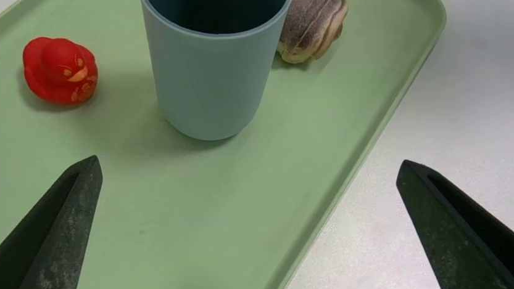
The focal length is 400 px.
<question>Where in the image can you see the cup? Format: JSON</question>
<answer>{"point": [213, 53]}</answer>
